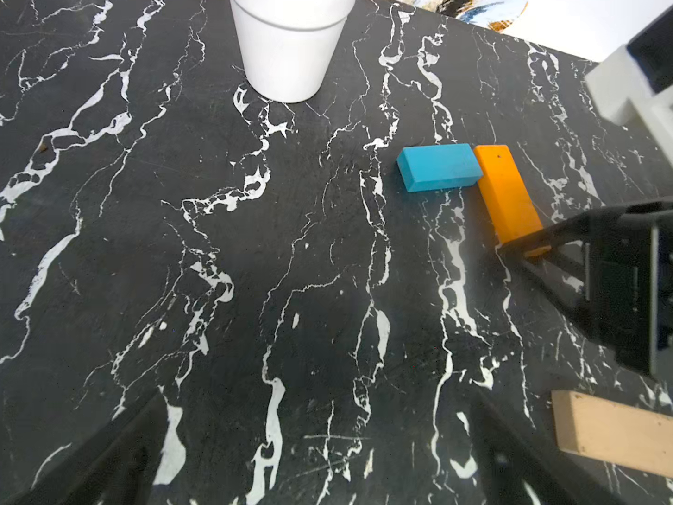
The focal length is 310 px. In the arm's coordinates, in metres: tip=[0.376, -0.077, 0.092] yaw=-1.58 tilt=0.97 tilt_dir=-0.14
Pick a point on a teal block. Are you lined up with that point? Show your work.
Teal block: pixel (441, 166)
Spot straight below the gripper: (289, 404)
Offset right in the image ≈ 0.107 m
Offset up in the image ≈ 0.148 m
Image right, in the arm's axes = (cos(yaw), sin(yaw)) = (cos(-1.58), sin(-1.58)) = (-0.009, -1.000)
Image up, in the arm's axes = (-sin(yaw), cos(yaw)) = (1.000, -0.009)
Move = offset right × image right + offset up × image up = 0.107 × (-0.009, -1.000) + 0.148 × (1.000, -0.009) = (0.147, -0.108) m
New position = tip + move = (0.376, -0.077) + (0.147, -0.108) = (0.523, -0.185) m
Length of the move = √(0.147² + (-0.108)²) = 0.182 m
Lined up (within 0.02 m)? 0.182 ≥ 0.02, so no
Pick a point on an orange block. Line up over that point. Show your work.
Orange block: pixel (506, 197)
Spot straight below the gripper: (289, 404)
Offset right in the image ≈ 0.157 m
Offset up in the image ≈ 0.128 m
Image right, in the arm's axes = (cos(yaw), sin(yaw)) = (cos(-1.58), sin(-1.58)) = (-0.009, -1.000)
Image up, in the arm's axes = (-sin(yaw), cos(yaw)) = (1.000, -0.009)
Move = offset right × image right + offset up × image up = 0.157 × (-0.009, -1.000) + 0.128 × (1.000, -0.009) = (0.127, -0.158) m
New position = tip + move = (0.376, -0.077) + (0.127, -0.158) = (0.503, -0.235) m
Length of the move = √(0.127² + (-0.158)²) = 0.203 m
Lined up before the move (within 0.02 m)? 0.203 ≥ 0.02, so no
